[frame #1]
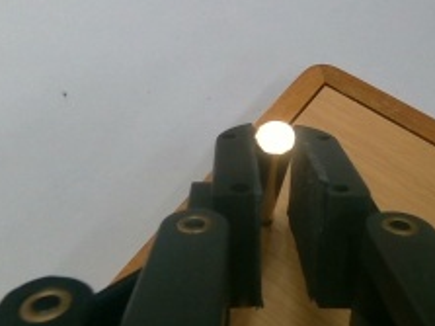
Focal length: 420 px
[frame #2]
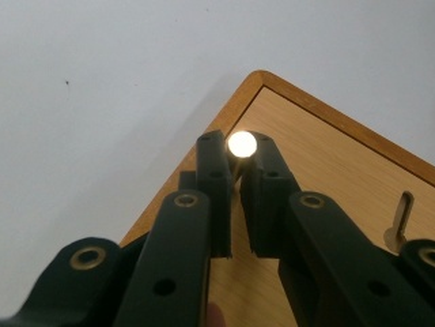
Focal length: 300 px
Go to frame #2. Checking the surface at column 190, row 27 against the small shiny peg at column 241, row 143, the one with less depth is the small shiny peg at column 241, row 143.
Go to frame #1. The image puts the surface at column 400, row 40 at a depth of 7 in.
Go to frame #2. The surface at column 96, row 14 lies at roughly 6 in from the camera.
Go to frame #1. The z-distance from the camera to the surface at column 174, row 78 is 7 in.
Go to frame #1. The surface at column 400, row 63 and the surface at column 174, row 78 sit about 4 in from each other.
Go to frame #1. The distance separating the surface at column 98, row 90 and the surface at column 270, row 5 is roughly 3 in.
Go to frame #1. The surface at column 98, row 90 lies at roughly 7 in from the camera.
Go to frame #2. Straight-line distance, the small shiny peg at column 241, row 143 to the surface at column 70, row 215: 3 in.
